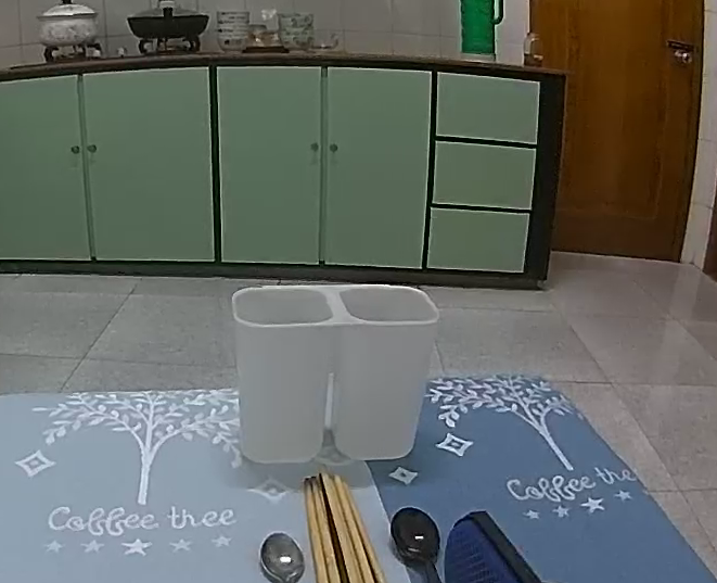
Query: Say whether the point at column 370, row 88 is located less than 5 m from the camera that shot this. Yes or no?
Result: Yes.
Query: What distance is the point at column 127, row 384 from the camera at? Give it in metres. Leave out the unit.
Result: 1.585
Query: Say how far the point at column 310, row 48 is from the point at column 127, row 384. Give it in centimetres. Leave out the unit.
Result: 133.5
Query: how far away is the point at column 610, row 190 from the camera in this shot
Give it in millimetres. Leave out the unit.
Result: 2867
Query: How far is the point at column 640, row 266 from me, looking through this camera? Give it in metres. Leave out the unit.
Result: 2.847
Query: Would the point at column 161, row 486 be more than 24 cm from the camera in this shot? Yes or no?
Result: Yes.
